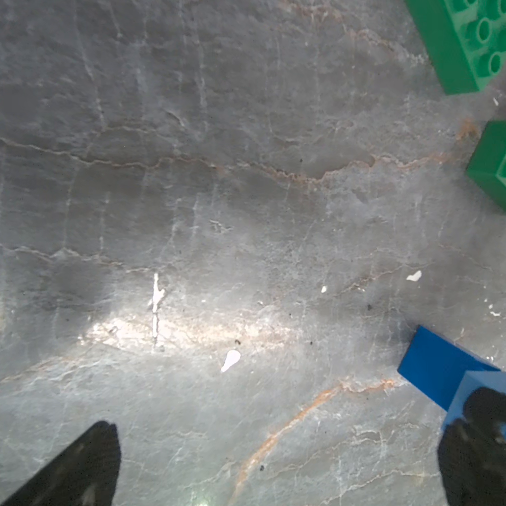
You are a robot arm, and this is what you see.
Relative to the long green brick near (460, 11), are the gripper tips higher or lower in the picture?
The gripper tips are lower in the picture.
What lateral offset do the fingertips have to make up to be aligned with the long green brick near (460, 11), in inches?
3.0 inches to the right, roughly.
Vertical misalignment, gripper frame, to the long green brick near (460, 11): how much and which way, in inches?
About 4.1 inches up.
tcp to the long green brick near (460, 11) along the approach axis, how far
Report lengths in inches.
4.2 inches.
